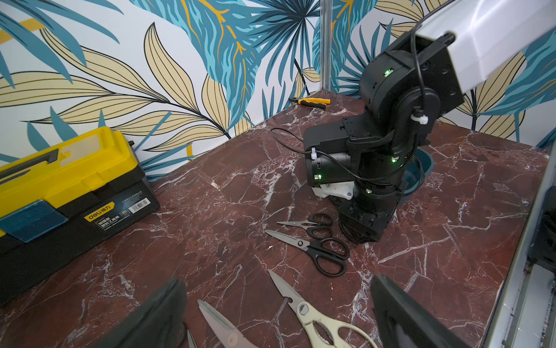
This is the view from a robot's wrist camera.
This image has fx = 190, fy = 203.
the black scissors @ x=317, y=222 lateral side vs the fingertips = right
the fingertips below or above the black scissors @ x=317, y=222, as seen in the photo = below
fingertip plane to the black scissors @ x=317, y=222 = 25.7 cm
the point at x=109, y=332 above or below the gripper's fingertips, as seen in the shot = below
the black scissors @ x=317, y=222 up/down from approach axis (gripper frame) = down by 18.3 cm
